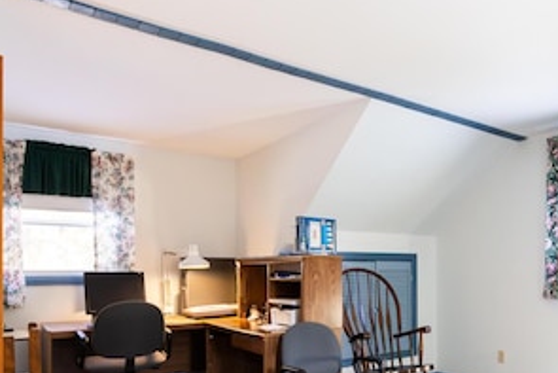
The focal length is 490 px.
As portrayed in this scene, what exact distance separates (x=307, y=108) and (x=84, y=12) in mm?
1575

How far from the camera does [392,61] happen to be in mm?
2916

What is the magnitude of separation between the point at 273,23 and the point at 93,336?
228cm

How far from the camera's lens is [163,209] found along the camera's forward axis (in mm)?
5067

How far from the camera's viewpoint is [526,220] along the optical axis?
397 cm

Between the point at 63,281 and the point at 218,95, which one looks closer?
the point at 218,95

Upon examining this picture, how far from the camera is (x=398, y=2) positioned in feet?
7.53

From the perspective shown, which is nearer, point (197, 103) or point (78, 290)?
point (197, 103)

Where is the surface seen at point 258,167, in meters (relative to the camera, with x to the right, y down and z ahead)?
(-0.15, -0.15, 5.04)

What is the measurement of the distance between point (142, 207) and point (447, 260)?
2.99 metres

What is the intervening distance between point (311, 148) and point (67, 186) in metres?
2.07

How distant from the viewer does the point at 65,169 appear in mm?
4706

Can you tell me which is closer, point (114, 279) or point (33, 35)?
point (33, 35)

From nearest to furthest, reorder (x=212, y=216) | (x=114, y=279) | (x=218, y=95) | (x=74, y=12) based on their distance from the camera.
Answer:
(x=74, y=12)
(x=218, y=95)
(x=114, y=279)
(x=212, y=216)

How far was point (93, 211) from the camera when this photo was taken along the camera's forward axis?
4788 millimetres

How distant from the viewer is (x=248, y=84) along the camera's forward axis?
3410mm

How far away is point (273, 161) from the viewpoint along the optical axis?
4775 mm

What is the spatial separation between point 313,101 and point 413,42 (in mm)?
1099

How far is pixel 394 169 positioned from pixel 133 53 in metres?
2.09

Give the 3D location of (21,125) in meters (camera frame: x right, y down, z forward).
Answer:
(-1.95, -0.42, 4.68)

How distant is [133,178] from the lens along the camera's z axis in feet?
16.3

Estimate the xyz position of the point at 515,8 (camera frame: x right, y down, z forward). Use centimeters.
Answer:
(109, -82, 220)

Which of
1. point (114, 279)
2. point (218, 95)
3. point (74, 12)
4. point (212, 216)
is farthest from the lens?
point (212, 216)
